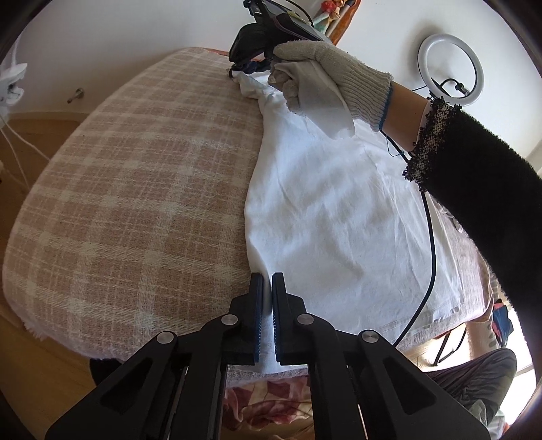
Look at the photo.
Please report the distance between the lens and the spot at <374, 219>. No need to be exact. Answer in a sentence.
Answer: The distance between the lens and the spot at <374, 219> is 0.21m.
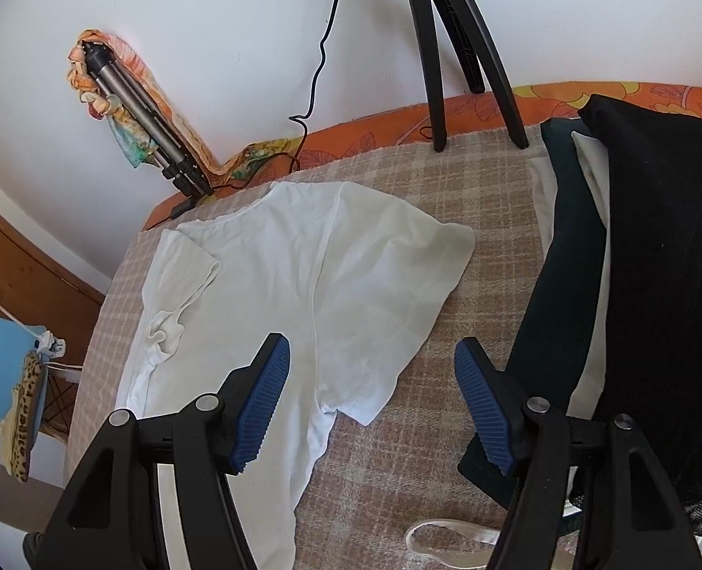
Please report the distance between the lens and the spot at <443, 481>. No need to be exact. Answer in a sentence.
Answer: The distance between the lens and the spot at <443, 481> is 0.13m.
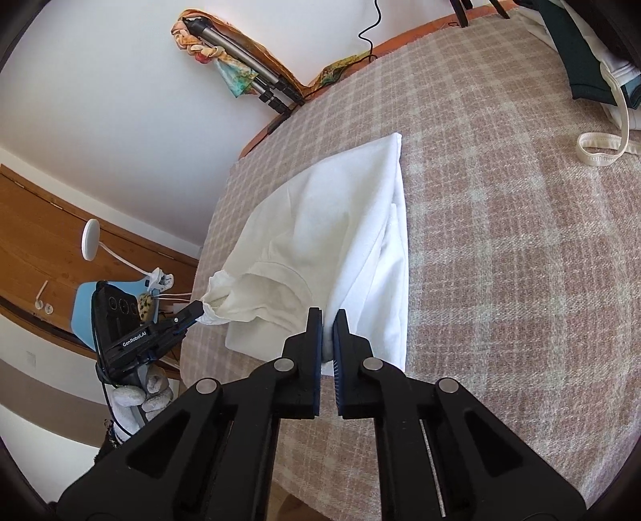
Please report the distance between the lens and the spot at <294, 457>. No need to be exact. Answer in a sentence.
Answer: The distance between the lens and the spot at <294, 457> is 0.16m.
